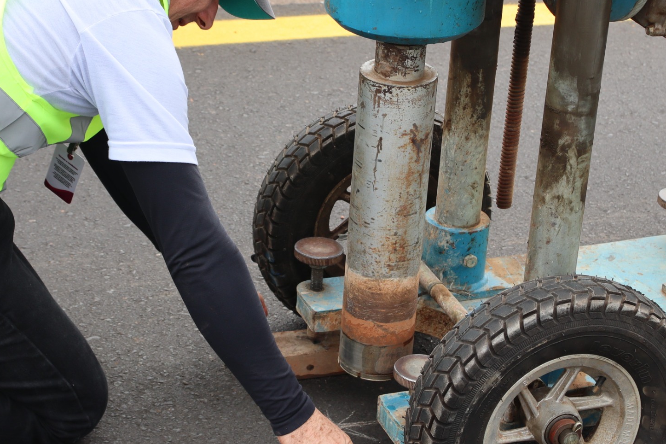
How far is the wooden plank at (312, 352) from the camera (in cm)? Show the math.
Opposite edges: (274, 338), (339, 338)
Real span ≈ 14.3 cm
Apparent span = 339 − 274 = 65 px
Focal length ≈ 1190 px
Distance from the camera = focal length × real span / apparent span = 1190 × 14.3 / 65 = 261.8 cm
